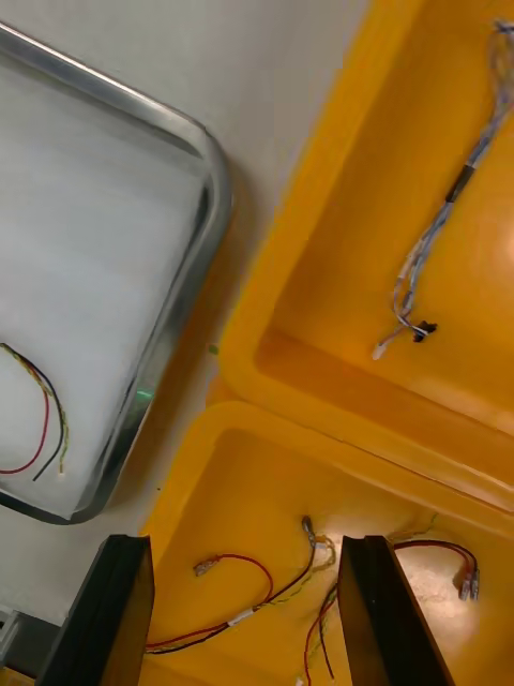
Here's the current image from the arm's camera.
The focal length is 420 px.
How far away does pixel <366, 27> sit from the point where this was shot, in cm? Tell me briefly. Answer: Pixel <366, 27> lies at roughly 15.0 centimetres from the camera.
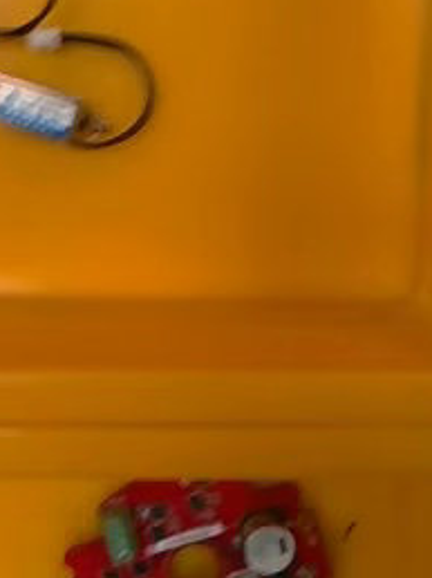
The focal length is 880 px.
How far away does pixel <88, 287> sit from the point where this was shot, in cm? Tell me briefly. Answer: Pixel <88, 287> lies at roughly 29.8 centimetres from the camera.
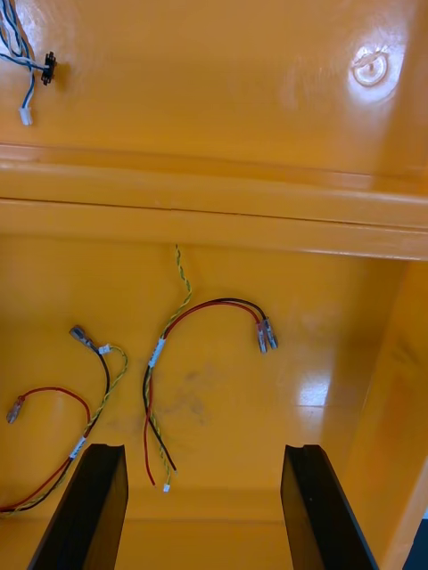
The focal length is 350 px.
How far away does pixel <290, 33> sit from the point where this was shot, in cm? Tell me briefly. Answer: Pixel <290, 33> lies at roughly 18.1 centimetres from the camera.
